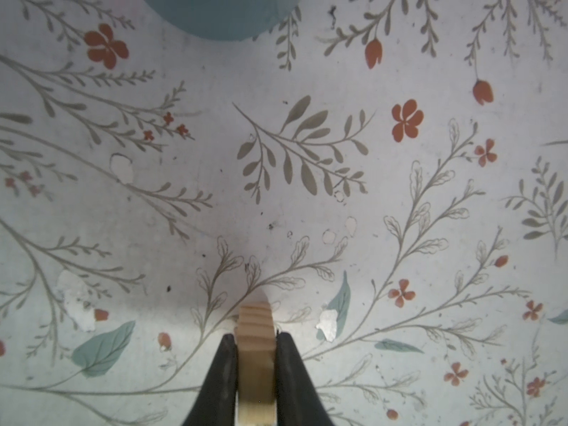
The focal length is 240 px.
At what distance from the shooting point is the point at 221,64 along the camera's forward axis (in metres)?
0.09

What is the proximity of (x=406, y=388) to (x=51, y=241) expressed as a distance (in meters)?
0.19

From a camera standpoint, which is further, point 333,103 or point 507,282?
point 507,282

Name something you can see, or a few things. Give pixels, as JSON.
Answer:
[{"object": "block", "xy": [254, 320]}]

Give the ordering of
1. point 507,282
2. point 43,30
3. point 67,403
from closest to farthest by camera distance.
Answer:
point 43,30
point 67,403
point 507,282

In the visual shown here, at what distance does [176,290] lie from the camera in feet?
0.34

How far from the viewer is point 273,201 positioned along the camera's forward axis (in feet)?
0.35

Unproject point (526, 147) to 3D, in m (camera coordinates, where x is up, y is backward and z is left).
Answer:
(0.031, -0.132, -0.119)

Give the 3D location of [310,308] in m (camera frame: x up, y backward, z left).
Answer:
(-0.044, -0.121, -0.012)

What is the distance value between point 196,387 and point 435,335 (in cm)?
12.9

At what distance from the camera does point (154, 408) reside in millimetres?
112

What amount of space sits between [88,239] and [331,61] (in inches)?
4.88

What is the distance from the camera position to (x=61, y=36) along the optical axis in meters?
0.08

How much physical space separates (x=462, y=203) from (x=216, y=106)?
127 mm

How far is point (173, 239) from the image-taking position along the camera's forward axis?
0.330ft

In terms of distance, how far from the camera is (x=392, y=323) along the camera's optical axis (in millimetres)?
133

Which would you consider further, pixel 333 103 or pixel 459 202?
pixel 459 202

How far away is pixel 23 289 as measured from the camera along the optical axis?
0.295ft
